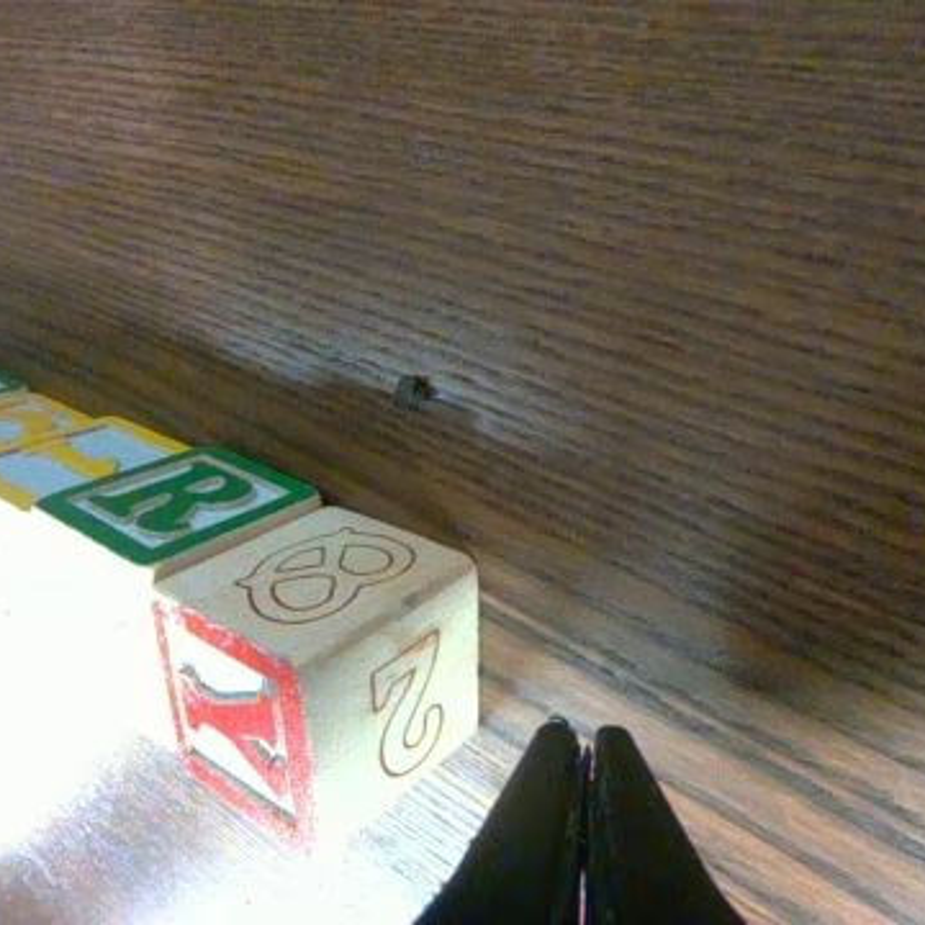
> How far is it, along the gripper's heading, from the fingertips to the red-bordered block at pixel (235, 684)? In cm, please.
0.7 centimeters
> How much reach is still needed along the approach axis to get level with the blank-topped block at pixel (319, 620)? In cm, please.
1.0 centimeters
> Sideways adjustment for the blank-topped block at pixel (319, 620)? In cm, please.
3.1 centimeters left
